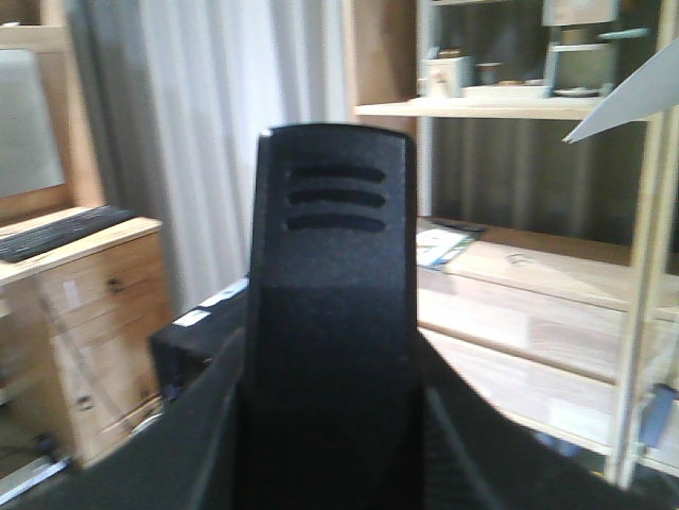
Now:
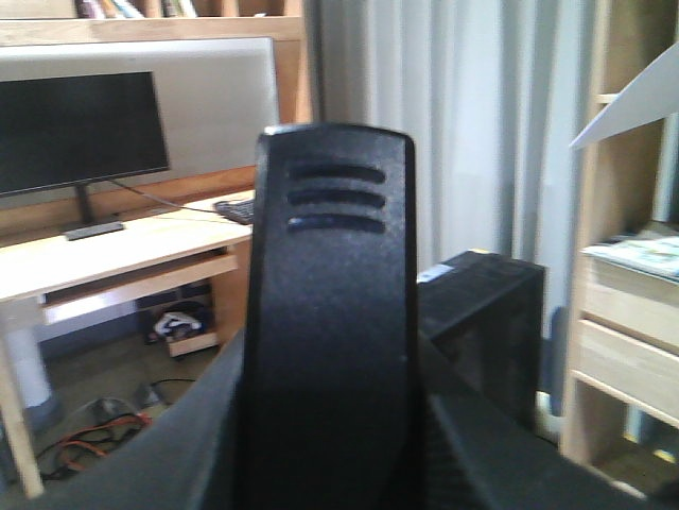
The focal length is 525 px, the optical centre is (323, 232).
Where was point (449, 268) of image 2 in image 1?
[250, 280]
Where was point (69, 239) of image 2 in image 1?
out of view
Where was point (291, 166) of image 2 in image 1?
moved
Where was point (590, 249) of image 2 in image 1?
hidden
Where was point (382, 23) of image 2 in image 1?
[160, 35]
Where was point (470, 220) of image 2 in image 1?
hidden
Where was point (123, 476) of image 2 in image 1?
on the gripper
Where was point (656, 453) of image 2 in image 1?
hidden
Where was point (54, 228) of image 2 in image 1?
out of view
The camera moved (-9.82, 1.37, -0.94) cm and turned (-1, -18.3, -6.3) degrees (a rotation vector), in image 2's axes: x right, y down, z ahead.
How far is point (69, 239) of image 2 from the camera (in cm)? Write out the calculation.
Same point in image 1: out of view, so can't triangulate
Estimated depth ≈ 150.6 cm
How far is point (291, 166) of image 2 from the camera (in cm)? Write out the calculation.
Same point in image 1: it moved, so can't triangulate
Estimated depth ≈ 10.9 cm
